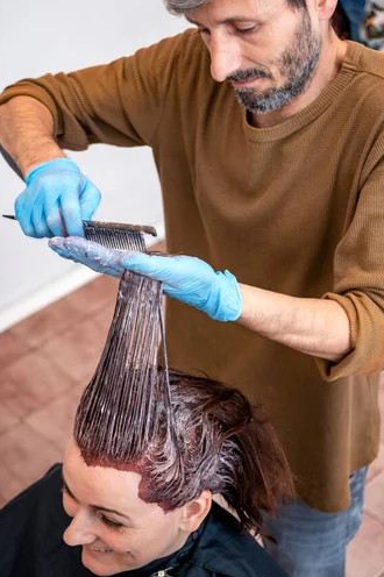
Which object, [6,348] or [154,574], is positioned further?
[6,348]

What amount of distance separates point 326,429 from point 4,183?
177 centimetres

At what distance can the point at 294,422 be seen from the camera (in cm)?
183

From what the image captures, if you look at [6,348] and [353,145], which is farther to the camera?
[6,348]

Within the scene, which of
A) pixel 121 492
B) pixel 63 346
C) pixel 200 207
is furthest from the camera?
pixel 63 346

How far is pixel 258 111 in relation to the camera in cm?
154

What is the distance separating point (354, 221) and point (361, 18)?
7.94ft

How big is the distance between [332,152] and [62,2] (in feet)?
5.74

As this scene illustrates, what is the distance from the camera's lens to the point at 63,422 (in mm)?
3061

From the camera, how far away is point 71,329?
3.43 meters

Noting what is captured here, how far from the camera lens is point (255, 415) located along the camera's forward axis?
169 centimetres

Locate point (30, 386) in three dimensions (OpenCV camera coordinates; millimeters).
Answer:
(-576, 351, 3202)

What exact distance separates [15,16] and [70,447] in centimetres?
182

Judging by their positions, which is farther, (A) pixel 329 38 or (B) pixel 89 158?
(B) pixel 89 158

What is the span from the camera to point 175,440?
1508 millimetres

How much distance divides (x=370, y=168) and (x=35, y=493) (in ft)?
3.31

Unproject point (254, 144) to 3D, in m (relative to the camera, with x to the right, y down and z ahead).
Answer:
(0.11, -0.26, 1.61)

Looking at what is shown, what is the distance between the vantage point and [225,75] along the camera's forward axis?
1462 millimetres

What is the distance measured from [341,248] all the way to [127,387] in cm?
43

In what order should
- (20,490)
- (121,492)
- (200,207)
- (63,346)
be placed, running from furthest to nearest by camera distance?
(63,346), (20,490), (200,207), (121,492)

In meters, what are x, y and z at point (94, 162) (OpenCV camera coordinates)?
(-0.37, -0.48, 3.38)

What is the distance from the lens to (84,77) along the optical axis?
1.86 metres

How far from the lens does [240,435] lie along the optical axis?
1651 millimetres
